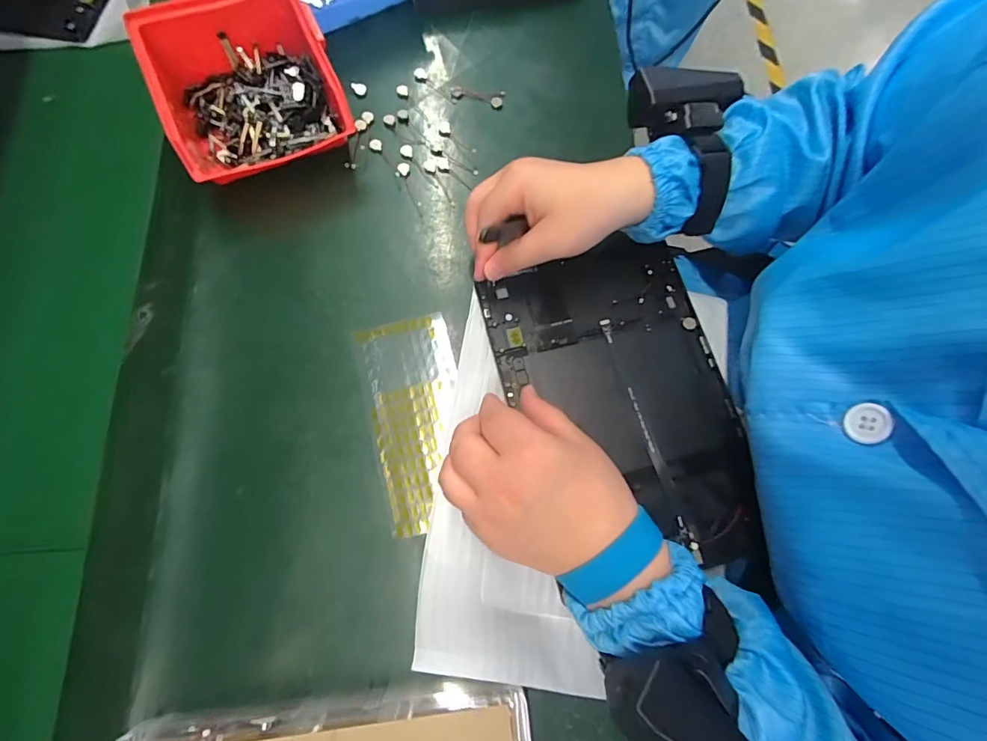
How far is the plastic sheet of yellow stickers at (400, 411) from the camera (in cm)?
33.4
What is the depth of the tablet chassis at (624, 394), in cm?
34.0
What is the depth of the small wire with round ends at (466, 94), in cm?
41.9
